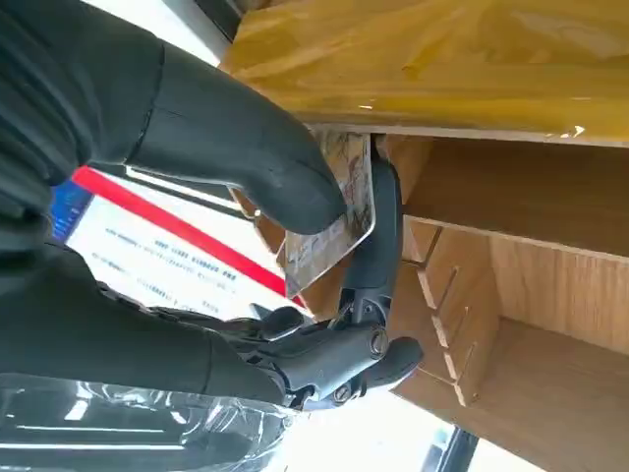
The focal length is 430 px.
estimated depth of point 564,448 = 214 mm
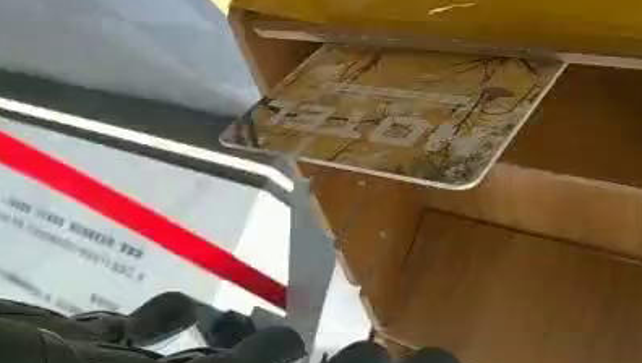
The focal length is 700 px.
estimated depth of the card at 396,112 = 128 mm
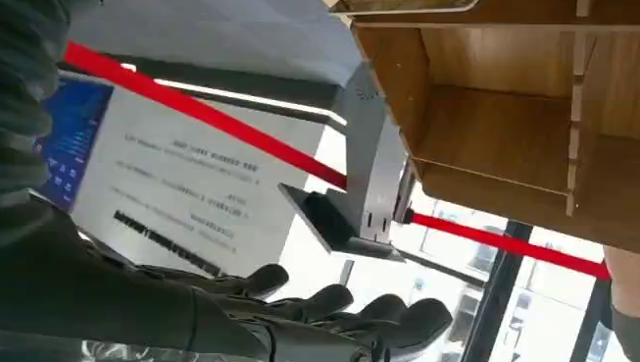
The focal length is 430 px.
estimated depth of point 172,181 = 3847 mm
